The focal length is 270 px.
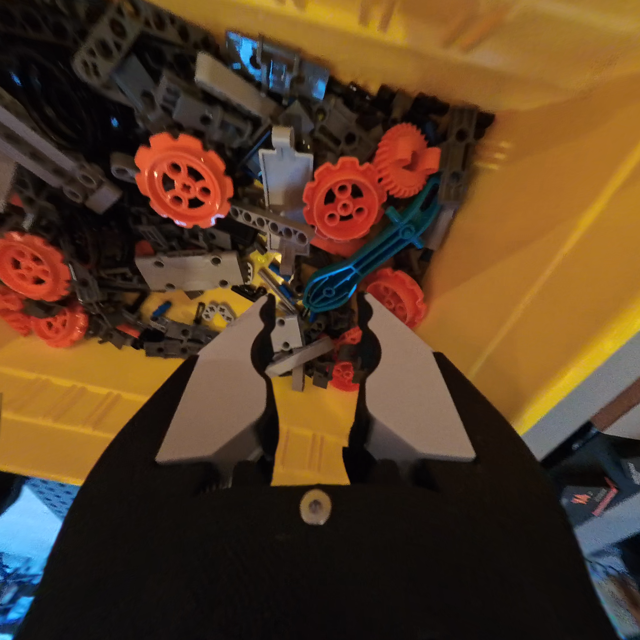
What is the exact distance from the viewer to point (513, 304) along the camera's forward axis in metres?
0.092

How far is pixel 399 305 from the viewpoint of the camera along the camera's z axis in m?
0.154

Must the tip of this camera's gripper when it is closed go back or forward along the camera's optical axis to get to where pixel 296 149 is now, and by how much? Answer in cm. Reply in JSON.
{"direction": "back", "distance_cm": 3.3}

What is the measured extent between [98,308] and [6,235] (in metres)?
0.055

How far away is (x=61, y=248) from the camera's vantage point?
151mm

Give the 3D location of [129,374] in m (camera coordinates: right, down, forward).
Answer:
(-0.135, 0.038, 0.190)

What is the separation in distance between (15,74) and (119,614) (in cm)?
16.2

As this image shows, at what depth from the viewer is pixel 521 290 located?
9.0 centimetres

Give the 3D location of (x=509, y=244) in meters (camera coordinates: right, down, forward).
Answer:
(0.069, -0.028, 0.098)

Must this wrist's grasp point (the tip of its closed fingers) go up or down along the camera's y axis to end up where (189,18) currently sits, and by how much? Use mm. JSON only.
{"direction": "up", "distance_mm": 93}

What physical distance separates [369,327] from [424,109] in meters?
0.098

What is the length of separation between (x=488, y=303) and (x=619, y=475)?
0.312 m

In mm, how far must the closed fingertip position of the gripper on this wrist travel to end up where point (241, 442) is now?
99

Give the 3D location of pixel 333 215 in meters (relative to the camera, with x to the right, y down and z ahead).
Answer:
(0.007, -0.053, 0.135)

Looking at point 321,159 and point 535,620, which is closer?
point 535,620

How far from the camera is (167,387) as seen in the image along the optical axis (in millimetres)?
80

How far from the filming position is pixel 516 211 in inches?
3.84

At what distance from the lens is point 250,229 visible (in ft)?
0.474

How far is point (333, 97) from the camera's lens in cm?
11.2

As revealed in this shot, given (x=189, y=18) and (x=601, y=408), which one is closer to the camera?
(x=189, y=18)

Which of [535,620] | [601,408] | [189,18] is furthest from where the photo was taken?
[601,408]

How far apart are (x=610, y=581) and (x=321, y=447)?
11.738 feet

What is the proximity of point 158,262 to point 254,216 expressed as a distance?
6.5 cm

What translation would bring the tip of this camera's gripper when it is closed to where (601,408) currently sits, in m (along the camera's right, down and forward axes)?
(0.237, 0.087, 0.071)

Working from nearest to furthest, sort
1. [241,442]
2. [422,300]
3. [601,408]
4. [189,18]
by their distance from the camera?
[241,442], [189,18], [422,300], [601,408]

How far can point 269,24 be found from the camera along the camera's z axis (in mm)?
85
